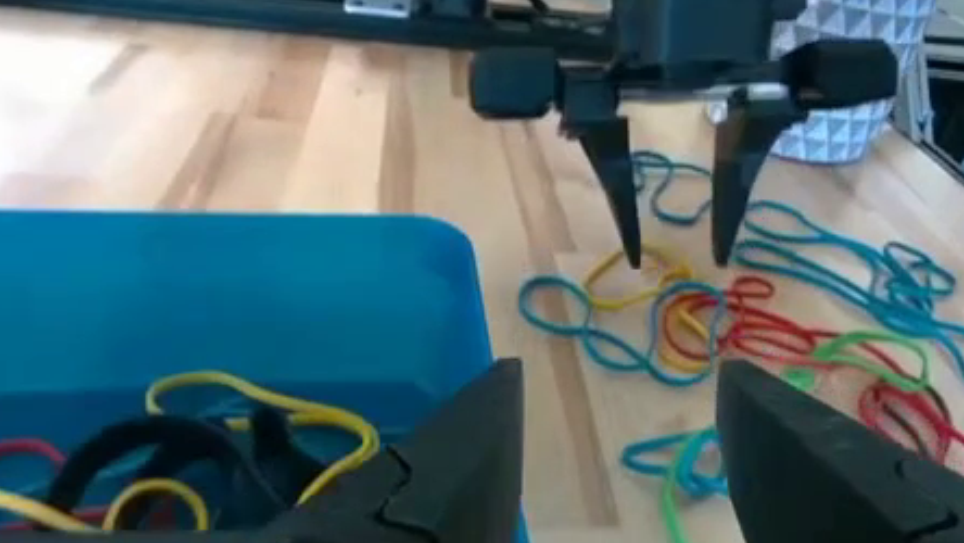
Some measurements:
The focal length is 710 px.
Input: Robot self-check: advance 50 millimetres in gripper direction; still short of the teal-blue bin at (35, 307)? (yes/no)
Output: yes
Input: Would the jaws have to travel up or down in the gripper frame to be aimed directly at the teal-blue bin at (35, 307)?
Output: down
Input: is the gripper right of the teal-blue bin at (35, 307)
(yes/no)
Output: yes
